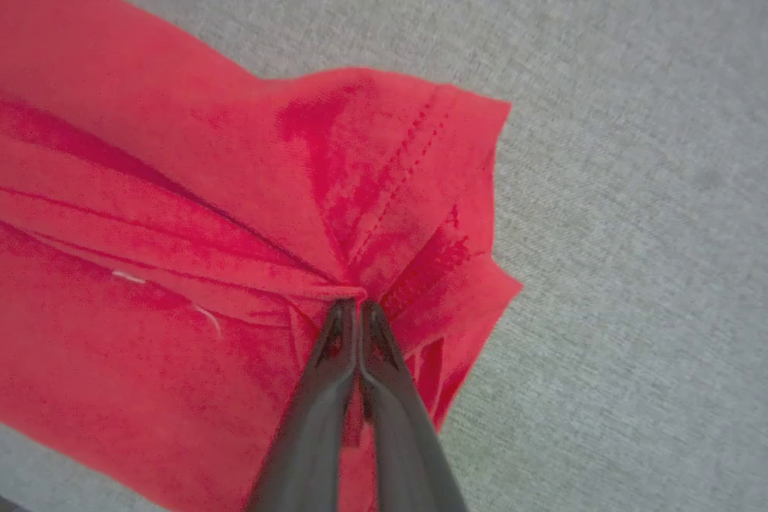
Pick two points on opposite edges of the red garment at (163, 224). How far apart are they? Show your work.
Real span ≈ 12.4 cm
Edge pixels: (101, 470), (209, 48)
Apparent span = √((209 - 101)² + (470 - 48)²) = 436 px
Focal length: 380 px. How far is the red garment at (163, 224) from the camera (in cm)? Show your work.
Depth = focal length · real span / apparent span = 380 · 12.4 / 436 = 10.8 cm
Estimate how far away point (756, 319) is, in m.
0.114
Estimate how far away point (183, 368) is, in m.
0.106
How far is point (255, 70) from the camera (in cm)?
10.6
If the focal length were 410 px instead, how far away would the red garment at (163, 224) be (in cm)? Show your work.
Depth = focal length · real span / apparent span = 410 · 12.4 / 436 = 11.7 cm
